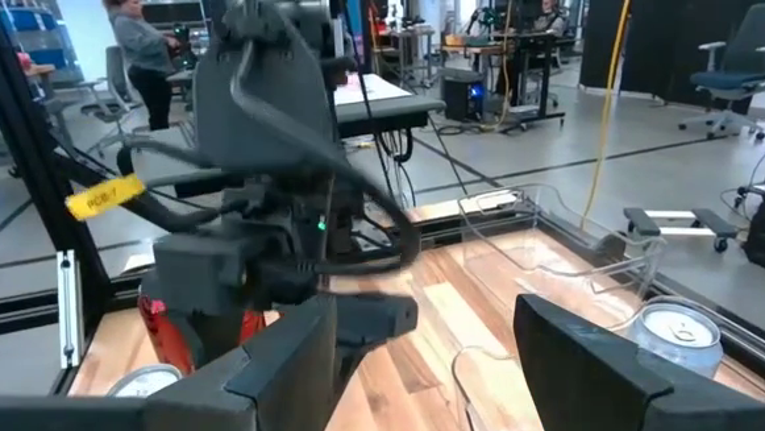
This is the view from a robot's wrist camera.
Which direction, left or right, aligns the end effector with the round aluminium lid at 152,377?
left
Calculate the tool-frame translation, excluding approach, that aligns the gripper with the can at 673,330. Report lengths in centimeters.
22.4 centimetres to the right and 13.4 centimetres down
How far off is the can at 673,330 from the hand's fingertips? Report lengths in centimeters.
33.1 centimetres
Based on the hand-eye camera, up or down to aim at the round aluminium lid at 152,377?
down
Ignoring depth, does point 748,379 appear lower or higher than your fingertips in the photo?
lower
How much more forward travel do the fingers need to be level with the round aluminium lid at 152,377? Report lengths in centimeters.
17.5 centimetres
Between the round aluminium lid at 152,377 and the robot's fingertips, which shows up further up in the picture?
the robot's fingertips
